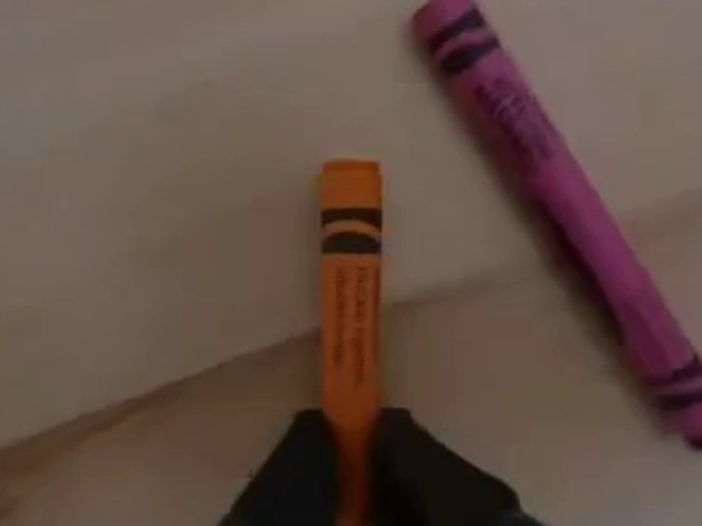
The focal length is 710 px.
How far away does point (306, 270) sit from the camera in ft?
0.325

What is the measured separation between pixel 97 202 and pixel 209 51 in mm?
25

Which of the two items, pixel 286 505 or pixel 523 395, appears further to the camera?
pixel 523 395

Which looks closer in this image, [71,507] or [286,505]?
[286,505]

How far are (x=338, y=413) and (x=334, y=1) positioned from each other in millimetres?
55

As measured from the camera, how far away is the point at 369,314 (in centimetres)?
9.6

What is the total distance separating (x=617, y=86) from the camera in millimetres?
102

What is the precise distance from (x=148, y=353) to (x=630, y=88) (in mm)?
76

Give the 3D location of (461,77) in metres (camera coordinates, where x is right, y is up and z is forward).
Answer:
(0.014, 0.024, 0.098)

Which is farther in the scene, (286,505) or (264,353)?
(264,353)

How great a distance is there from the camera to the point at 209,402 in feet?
0.324

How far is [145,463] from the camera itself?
3.88 inches

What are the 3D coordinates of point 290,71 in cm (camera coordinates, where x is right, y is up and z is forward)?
(-0.8, 2.5, 9.6)

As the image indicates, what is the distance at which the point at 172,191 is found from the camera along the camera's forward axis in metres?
0.096

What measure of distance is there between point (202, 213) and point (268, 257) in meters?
0.011

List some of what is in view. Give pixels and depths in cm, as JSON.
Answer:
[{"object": "magenta crayon", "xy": [575, 213], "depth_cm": 10.0}, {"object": "orange crayon", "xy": [349, 292], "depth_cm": 9.5}]

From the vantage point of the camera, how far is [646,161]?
4.09 inches

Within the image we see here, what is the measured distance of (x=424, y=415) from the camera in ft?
0.337
